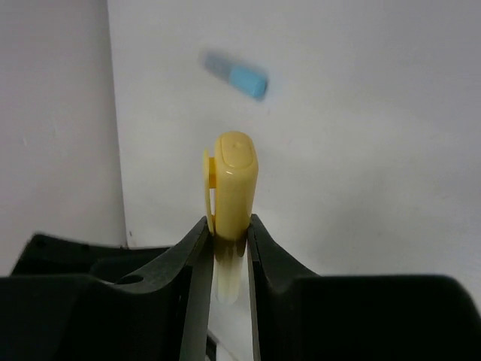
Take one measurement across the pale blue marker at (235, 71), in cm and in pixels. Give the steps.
Real size ≈ 2.6 cm
Opposite edges: (230, 84), (240, 63)
Apparent size = √((240 − 230)² + (84 − 63)²) = 23 px
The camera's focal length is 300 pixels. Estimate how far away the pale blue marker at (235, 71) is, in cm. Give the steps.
Depth = focal length × real size ÷ apparent size = 300 × 2.6 ÷ 23 = 33.9 cm
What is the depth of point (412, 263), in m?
0.22
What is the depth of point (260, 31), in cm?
29.5
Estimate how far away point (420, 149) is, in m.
0.20
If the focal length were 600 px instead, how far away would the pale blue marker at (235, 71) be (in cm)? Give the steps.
Depth = focal length × real size ÷ apparent size = 600 × 2.6 ÷ 23 = 67.8 cm
